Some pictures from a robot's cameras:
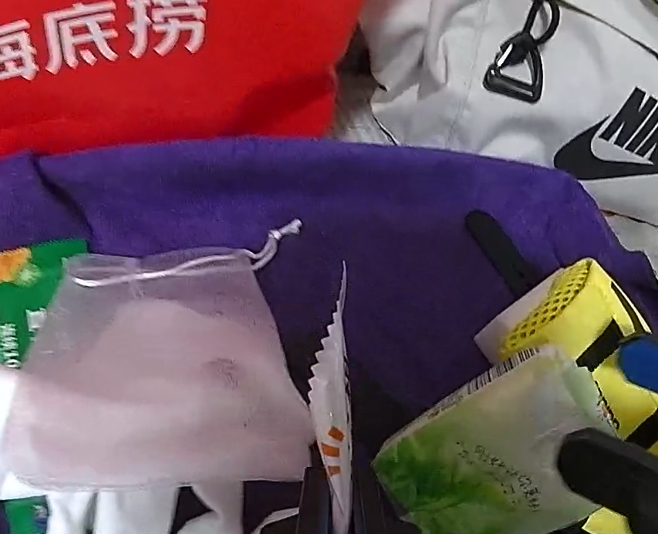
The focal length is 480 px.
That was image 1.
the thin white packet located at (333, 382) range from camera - 9.7 cm
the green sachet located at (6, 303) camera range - 15.7 cm
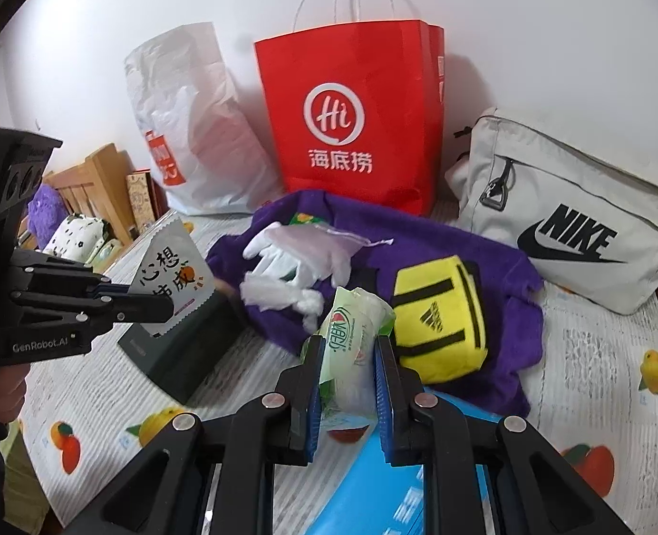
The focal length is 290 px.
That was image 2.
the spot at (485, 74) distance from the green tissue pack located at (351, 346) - 42.3 cm
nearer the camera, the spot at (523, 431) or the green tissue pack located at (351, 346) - The spot at (523, 431)
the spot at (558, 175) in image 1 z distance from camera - 25.1 cm
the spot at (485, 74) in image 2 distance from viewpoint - 30.8 cm
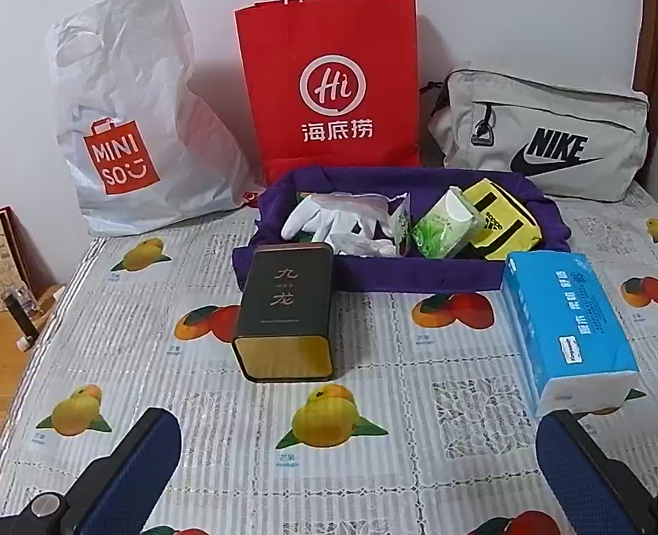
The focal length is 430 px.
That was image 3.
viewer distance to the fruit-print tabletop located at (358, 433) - 32.0 cm
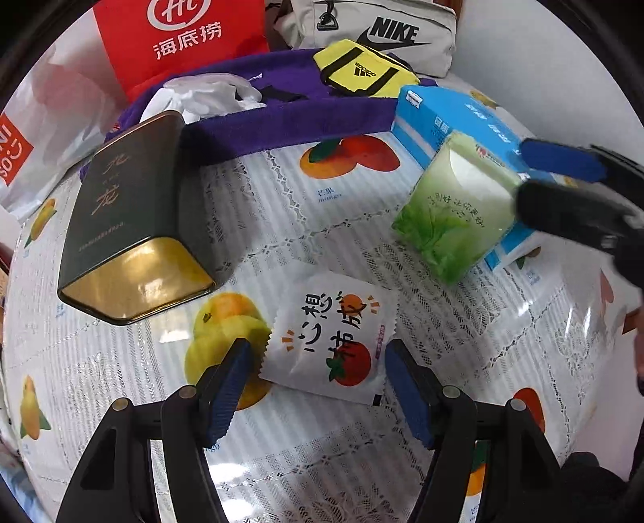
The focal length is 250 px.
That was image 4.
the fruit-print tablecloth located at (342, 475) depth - 9.4 cm
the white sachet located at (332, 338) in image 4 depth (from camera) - 12.3 cm
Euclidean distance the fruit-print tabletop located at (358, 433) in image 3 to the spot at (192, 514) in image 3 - 14.6 cm
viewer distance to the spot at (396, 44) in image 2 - 23.8 cm
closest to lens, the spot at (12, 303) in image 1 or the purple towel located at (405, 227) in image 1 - The spot at (12, 303) in image 1
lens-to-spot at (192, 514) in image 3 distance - 27.3 cm
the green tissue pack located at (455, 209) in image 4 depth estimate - 10.6 cm
